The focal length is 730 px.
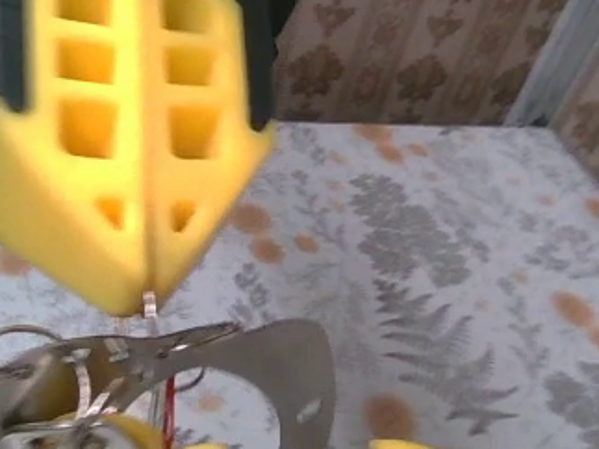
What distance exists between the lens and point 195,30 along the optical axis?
0.454 feet

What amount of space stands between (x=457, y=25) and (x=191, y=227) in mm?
785

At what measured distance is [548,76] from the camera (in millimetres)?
926

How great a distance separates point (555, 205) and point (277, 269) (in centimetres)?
35.0

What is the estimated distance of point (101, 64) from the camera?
4.96 inches

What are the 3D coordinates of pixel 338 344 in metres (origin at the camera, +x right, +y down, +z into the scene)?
(0.030, 0.092, 0.566)

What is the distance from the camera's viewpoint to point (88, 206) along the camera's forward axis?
11.7 centimetres

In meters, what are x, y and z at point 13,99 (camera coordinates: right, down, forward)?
(-0.046, -0.020, 0.114)

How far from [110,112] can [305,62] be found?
71.3cm

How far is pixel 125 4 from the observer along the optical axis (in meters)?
0.127

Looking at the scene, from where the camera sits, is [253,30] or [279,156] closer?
[253,30]

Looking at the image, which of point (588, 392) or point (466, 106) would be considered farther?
point (466, 106)

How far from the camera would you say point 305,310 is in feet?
1.908

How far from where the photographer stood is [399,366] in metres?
0.566

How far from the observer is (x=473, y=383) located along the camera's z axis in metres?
0.572

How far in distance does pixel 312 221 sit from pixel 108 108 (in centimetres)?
54.3

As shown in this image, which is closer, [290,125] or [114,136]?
[114,136]

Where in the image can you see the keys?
(284,390)
